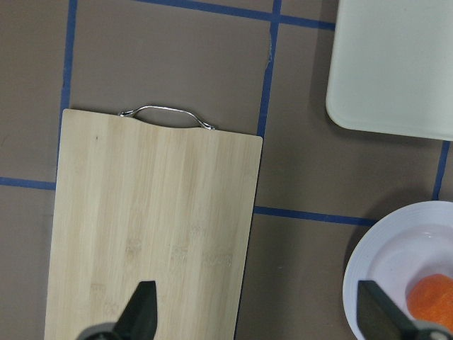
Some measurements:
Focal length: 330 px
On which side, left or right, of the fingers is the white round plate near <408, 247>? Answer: right
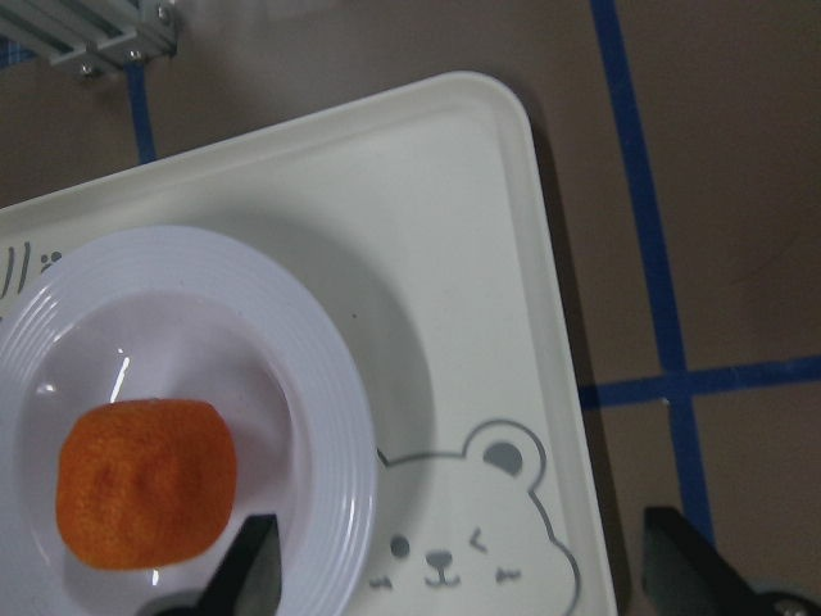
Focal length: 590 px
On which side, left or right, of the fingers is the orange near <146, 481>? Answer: left
